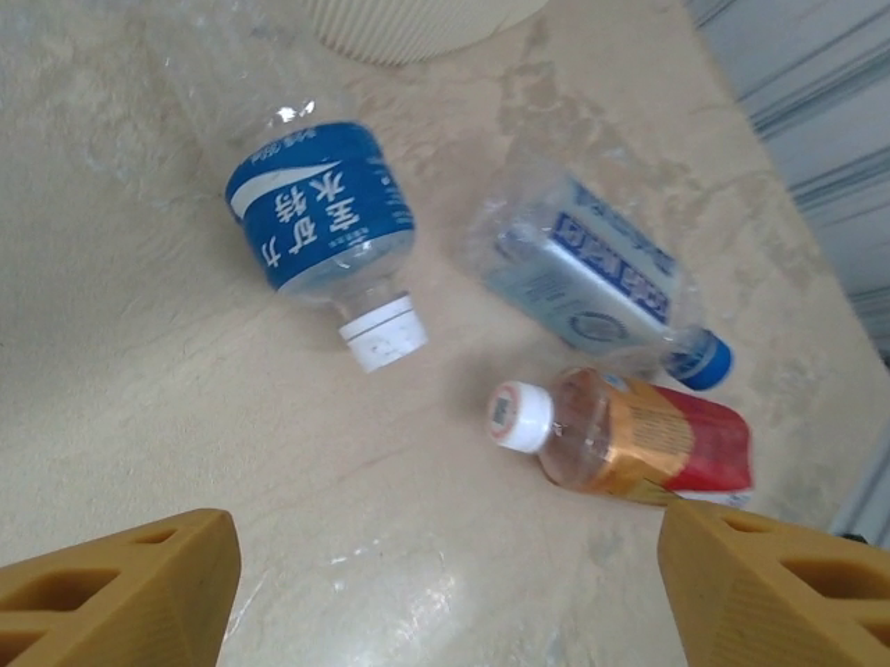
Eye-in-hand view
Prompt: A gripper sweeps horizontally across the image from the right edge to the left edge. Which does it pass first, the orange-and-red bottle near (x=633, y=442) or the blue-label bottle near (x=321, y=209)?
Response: the orange-and-red bottle

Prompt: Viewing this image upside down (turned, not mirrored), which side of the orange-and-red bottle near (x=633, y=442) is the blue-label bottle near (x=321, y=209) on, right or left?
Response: right

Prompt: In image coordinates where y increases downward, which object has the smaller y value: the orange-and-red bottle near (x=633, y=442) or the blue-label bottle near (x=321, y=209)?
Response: the blue-label bottle

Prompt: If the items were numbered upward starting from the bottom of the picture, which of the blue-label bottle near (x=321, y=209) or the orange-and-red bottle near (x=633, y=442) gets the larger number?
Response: the blue-label bottle

